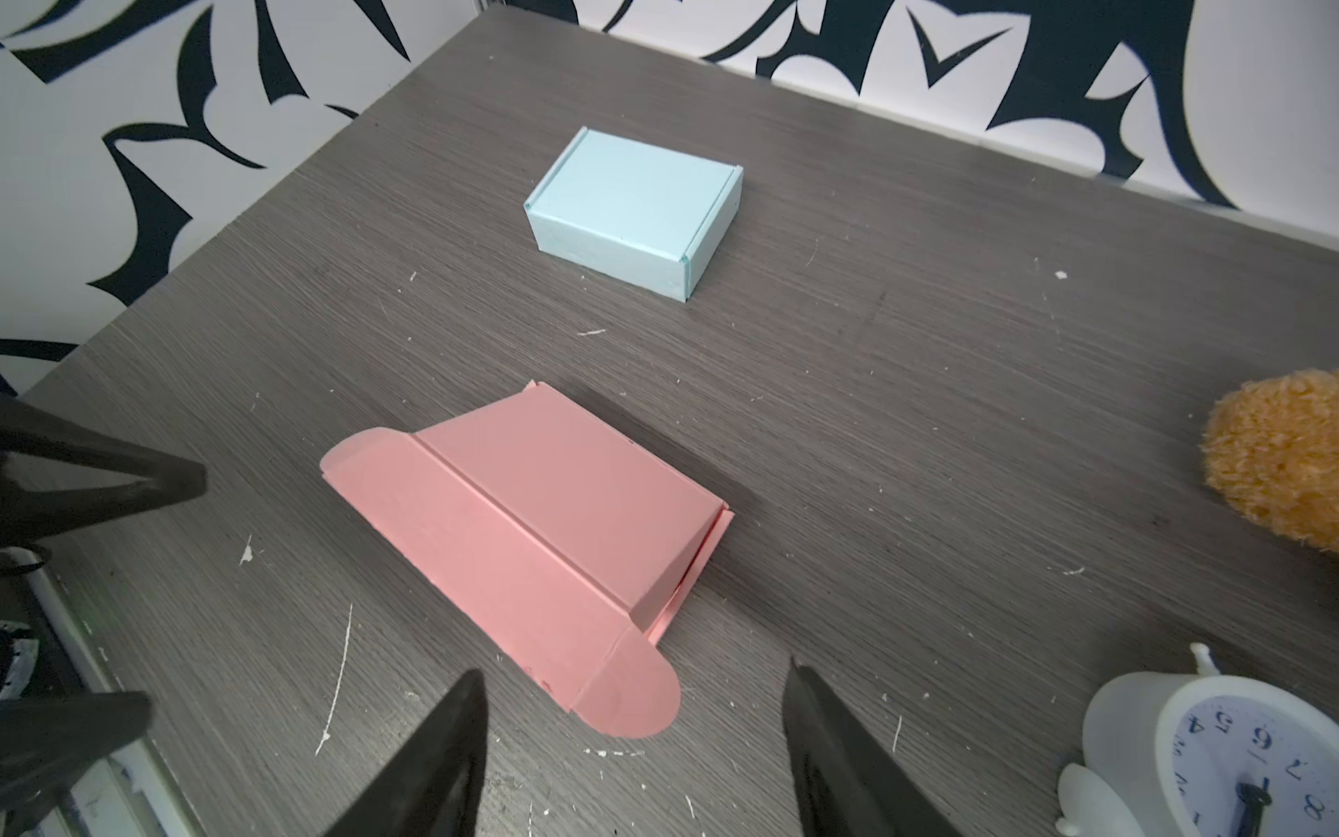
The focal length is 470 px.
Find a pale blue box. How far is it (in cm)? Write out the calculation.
Pixel: (630, 207)
Edge pixels: (607, 274), (652, 146)
Size in pixels = sqrt((652 - 607)^2 + (274 - 146)^2) = 136 px
Real size ≈ 11.1 cm
Distance from the camera = focal length * real size / size in pixels = 470 * 11.1 / 136 = 38.4 cm
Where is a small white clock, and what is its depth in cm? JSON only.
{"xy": [1178, 759], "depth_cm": 19.9}
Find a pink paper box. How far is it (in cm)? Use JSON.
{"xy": [560, 533], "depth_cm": 21.2}
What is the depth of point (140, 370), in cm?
42.7
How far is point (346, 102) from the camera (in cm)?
59.7
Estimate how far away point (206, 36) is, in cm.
47.6
